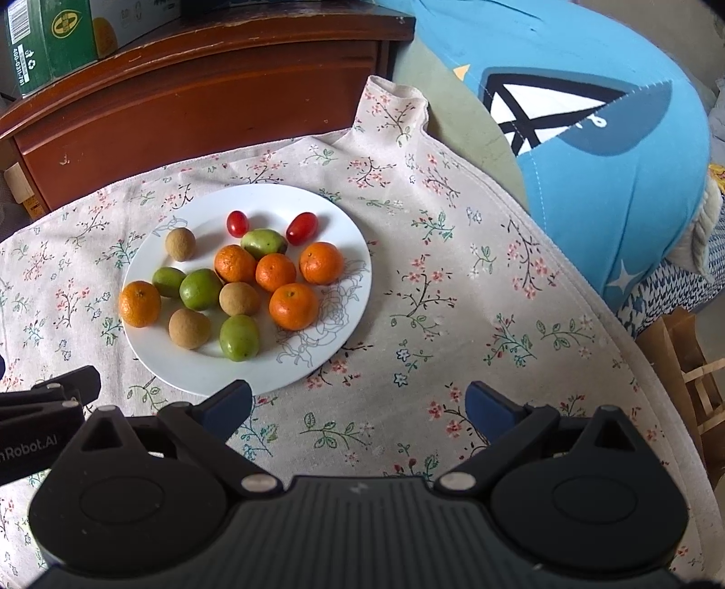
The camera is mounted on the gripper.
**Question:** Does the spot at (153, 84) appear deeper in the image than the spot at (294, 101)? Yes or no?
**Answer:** No.

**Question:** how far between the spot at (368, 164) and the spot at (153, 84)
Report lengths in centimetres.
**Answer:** 25.0

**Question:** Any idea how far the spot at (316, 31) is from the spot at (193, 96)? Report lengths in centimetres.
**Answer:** 13.9

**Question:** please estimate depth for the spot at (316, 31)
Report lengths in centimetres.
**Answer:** 23.9

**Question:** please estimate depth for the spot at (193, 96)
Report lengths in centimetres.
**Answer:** 26.7

